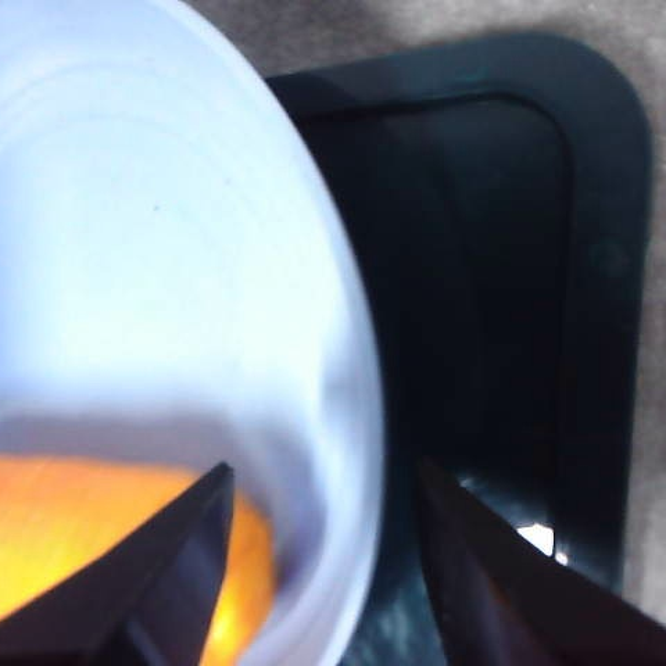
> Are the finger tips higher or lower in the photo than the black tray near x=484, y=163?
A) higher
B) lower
B) lower
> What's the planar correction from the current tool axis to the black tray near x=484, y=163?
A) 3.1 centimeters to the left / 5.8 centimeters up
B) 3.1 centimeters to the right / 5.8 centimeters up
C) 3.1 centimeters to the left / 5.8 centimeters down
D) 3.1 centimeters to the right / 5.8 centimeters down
B) 3.1 centimeters to the right / 5.8 centimeters up
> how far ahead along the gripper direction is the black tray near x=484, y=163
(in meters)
0.023 meters
